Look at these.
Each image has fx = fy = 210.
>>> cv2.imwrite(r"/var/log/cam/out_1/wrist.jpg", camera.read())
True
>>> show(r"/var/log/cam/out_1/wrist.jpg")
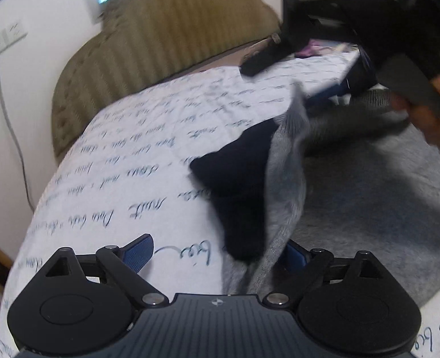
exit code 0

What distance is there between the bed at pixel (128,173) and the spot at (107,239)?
roughly 11.3 cm
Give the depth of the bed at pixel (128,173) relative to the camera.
roughly 28.6 cm
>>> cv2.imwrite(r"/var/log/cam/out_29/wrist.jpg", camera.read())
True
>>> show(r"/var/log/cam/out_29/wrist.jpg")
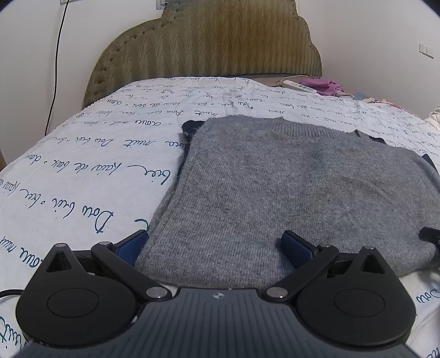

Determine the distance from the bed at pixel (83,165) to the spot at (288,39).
roughly 166.2 cm
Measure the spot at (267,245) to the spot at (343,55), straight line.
roughly 235.8 cm
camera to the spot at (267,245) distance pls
roughly 13.6 cm
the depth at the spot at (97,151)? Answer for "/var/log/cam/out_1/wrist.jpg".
roughly 36.9 cm
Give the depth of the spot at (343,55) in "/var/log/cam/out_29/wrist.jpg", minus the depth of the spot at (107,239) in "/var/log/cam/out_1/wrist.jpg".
133.0 cm
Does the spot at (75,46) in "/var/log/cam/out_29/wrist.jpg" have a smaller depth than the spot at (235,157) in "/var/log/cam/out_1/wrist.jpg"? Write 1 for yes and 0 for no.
0
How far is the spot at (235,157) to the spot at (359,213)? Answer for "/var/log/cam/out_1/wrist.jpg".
roughly 14.0 cm
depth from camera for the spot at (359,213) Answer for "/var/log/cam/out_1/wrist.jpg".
roughly 15.7 cm
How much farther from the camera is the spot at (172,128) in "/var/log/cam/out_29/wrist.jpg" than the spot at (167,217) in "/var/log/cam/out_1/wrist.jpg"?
10.1 cm
